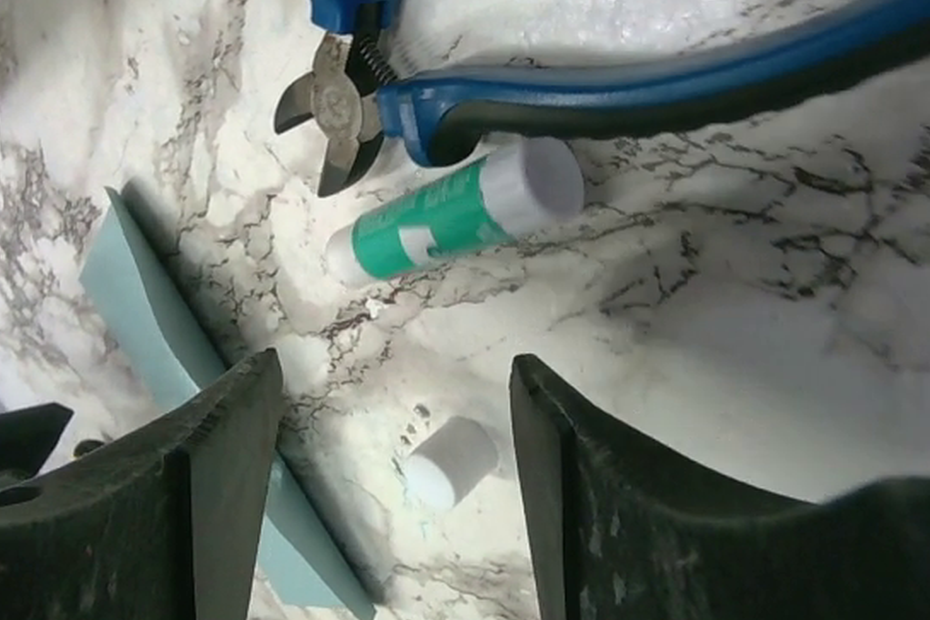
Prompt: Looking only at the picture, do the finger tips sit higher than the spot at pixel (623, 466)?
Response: Yes.

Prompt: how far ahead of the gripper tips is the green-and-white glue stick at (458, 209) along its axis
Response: The green-and-white glue stick at (458, 209) is 2.2 cm ahead.

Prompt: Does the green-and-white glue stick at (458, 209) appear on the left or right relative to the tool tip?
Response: Right, that's it.

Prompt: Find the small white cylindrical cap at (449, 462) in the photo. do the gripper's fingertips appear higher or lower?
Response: The gripper's fingertips are higher in the photo.

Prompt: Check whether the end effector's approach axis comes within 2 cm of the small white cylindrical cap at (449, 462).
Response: No.

